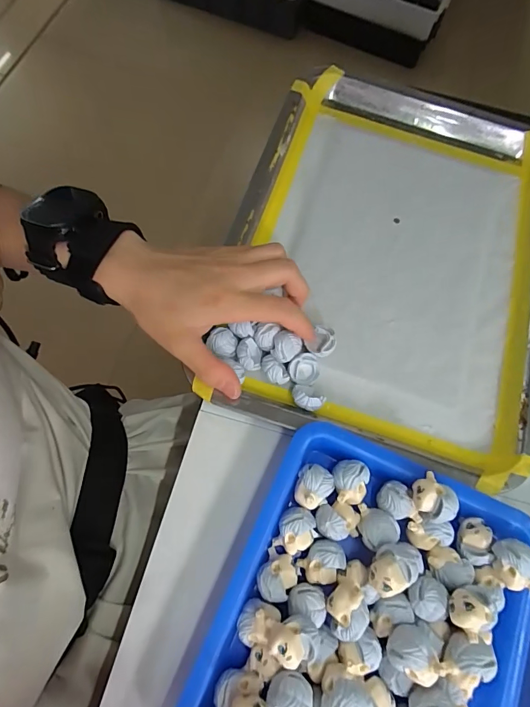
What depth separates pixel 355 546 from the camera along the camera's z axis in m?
0.256

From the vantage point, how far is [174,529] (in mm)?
262

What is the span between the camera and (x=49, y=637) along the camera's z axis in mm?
228

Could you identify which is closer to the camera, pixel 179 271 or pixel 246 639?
pixel 246 639

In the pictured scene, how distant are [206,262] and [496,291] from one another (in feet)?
0.814

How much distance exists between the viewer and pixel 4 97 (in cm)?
171.5

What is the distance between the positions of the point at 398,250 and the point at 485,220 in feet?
0.316

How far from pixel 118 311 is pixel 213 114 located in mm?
1291

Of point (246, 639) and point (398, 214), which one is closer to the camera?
point (246, 639)

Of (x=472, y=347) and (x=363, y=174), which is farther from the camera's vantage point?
(x=363, y=174)

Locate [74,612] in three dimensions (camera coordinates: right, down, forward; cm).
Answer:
(-11.6, 15.8, 23.9)

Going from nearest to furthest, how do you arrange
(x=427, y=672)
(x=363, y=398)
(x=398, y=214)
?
(x=427, y=672) → (x=363, y=398) → (x=398, y=214)

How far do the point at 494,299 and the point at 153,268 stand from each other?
0.279m

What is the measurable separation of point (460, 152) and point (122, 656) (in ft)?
1.646

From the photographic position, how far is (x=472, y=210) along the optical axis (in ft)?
1.225

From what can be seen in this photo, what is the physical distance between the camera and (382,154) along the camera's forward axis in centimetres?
38.4

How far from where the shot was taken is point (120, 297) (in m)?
0.278

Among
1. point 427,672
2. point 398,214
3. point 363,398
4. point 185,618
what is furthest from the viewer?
point 398,214

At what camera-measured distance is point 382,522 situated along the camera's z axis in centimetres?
24.7

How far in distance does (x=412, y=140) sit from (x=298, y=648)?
1.412 ft

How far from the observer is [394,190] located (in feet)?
1.204

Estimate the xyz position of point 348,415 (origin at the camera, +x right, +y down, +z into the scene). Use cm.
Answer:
(6.3, 4.7, 29.6)

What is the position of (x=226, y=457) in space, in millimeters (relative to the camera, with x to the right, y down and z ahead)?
(-27, 73, 279)
